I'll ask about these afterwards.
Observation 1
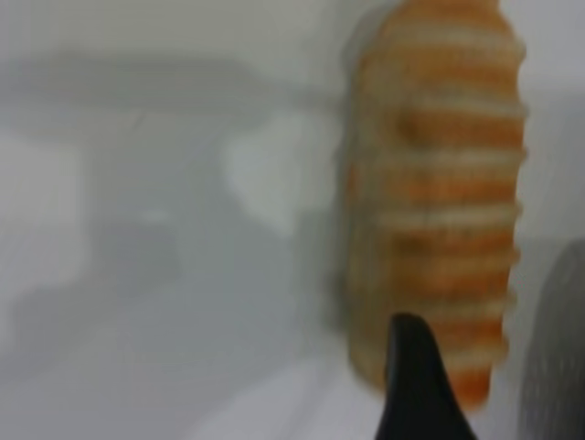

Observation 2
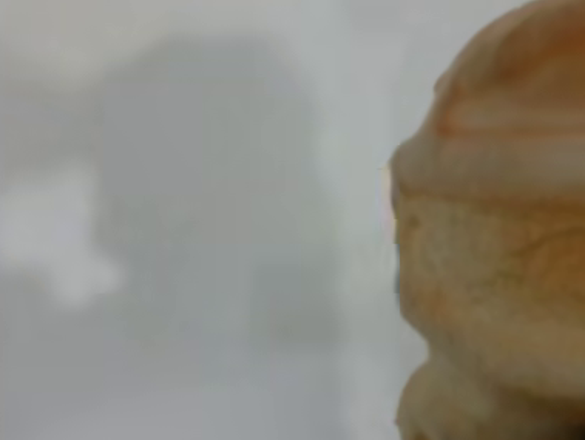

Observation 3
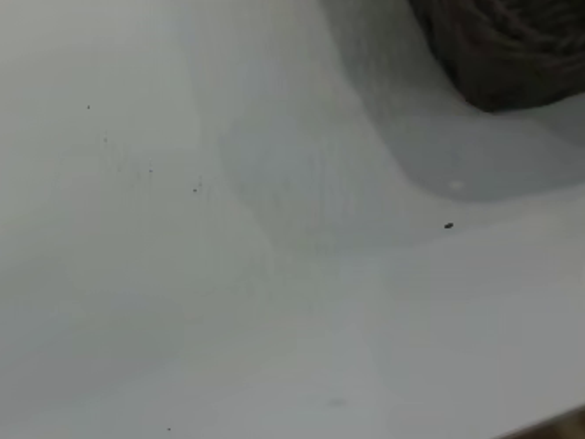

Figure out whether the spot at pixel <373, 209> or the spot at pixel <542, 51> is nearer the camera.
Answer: spot at pixel <542, 51>
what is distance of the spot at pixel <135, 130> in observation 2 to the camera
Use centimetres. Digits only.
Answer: 22.7
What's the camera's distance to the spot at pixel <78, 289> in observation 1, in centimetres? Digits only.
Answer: 20.1
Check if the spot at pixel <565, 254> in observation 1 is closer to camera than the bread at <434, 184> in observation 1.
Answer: No.
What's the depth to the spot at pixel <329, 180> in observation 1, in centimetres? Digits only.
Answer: 22.2
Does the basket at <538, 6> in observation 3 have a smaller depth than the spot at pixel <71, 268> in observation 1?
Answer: No.
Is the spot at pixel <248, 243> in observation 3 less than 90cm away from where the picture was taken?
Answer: Yes.
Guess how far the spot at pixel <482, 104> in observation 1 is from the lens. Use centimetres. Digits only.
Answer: 19.6
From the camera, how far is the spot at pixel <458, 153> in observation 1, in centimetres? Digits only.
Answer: 19.2
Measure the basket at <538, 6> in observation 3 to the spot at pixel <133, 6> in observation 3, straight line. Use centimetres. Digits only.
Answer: 17.6
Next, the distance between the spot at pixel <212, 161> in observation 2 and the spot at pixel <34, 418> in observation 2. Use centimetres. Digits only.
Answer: 7.5
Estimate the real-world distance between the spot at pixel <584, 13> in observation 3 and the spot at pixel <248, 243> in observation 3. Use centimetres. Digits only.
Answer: 17.3
